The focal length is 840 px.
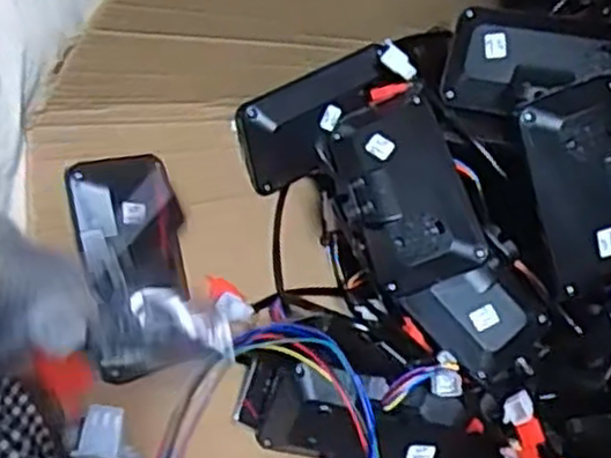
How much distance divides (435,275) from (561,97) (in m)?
0.17

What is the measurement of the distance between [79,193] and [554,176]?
35.4 cm

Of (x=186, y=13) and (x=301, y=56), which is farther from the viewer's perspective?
(x=301, y=56)

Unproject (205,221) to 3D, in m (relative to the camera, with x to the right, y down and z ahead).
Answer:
(-0.084, -0.006, 0.698)

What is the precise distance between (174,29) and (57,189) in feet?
0.46

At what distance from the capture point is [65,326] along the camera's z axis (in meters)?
0.31

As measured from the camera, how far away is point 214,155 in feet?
2.31

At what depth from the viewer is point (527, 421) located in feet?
2.18

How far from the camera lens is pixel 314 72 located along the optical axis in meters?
0.73

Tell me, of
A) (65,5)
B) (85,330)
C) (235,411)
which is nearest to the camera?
(85,330)

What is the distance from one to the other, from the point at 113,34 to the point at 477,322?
1.225ft

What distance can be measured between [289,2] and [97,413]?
0.40m

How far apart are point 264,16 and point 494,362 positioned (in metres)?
0.33

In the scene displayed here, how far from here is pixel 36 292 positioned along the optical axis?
1.016 ft

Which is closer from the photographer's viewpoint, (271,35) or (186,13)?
(186,13)

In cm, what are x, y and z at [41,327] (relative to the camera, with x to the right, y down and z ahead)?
(-9.8, 3.7, 30.5)

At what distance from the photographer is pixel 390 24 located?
745 mm

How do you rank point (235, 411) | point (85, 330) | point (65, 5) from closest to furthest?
1. point (85, 330)
2. point (65, 5)
3. point (235, 411)

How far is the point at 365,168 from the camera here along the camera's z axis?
0.71m

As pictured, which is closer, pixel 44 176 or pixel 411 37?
pixel 44 176

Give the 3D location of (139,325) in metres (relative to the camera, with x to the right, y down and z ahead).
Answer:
(-0.065, 0.038, 0.325)

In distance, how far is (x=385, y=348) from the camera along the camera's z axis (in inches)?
26.22

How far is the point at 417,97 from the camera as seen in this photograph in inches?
28.23
